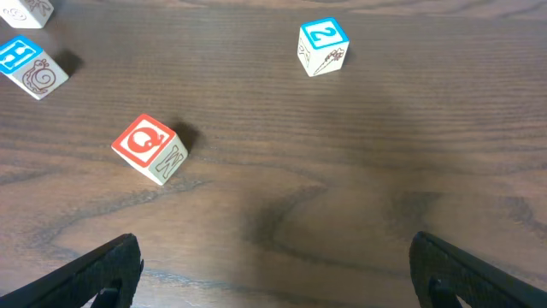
Prompt: Estimate the left/right move needed to align the gripper with the cube at <29, 67>.
[a] 18 cm right
[b] 18 cm left
Response: [b]

Prompt: how much do we shift the wrist sideways to center the fingers on the block at <149, 145>
[a] 8 cm right
[b] 8 cm left
Response: [b]

Prompt: In the approach direction, what's the distance between the fingertips and the cube at <29, 67>?
[a] 14 cm
[b] 27 cm
Response: [a]

